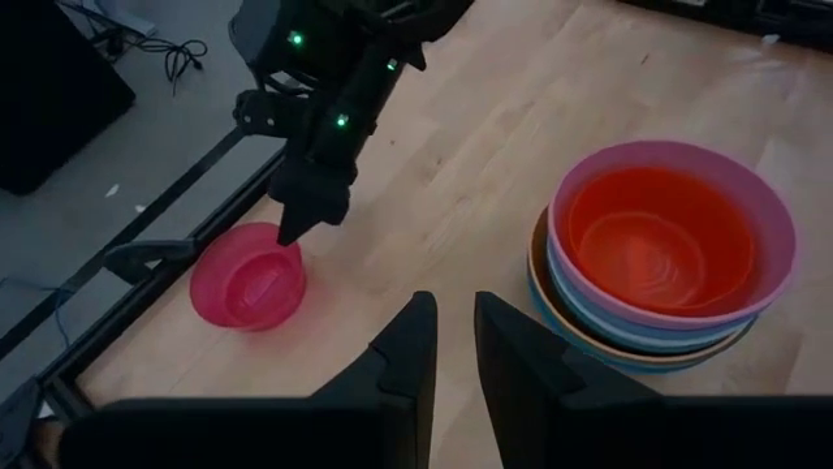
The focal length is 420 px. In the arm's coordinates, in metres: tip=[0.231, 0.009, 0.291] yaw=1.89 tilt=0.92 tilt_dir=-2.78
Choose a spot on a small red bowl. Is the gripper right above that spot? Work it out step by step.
Small red bowl: at (250, 278)
Where the gripper would land: (453, 448)
Gap right in the picture ≈ -0.220 m
Gap up in the picture ≈ 0.176 m
Picture right, in the arm's axes = (cos(yaw), sin(yaw)) = (cos(1.89), sin(1.89)) = (-0.314, 0.949)
Picture up, in the arm's axes = (-sin(yaw), cos(yaw)) = (-0.949, -0.314)
Move = gap right * picture right + gap up * picture up = -0.220 * (-0.314, 0.949) + 0.176 * (-0.949, -0.314) = (-0.098, -0.264) m
New position = tip + move = (0.231, 0.009) + (-0.098, -0.264) = (0.133, -0.255) m
Length of the move = sqrt((-0.098)^2 + (-0.264)^2) = 0.282 m
Lined up (within 0.02 m)? 0.282 >= 0.02, so no
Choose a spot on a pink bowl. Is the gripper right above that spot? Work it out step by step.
Pink bowl: at (672, 155)
Where the gripper would land: (453, 448)
Gap right in the picture ≈ 0.176 m
Gap up in the picture ≈ 0.184 m
Picture right, in the arm's axes = (cos(yaw), sin(yaw)) = (cos(1.89), sin(1.89)) = (-0.314, 0.949)
Picture up, in the arm's axes = (-sin(yaw), cos(yaw)) = (-0.949, -0.314)
Move = gap right * picture right + gap up * picture up = 0.176 * (-0.314, 0.949) + 0.184 * (-0.949, -0.314) = (-0.230, 0.109) m
New position = tip + move = (0.231, 0.009) + (-0.230, 0.109) = (0.001, 0.118) m
Length of the move = sqrt((-0.230)^2 + 0.109^2) = 0.255 m
Lined up (within 0.02 m)? 0.255 >= 0.02, so no
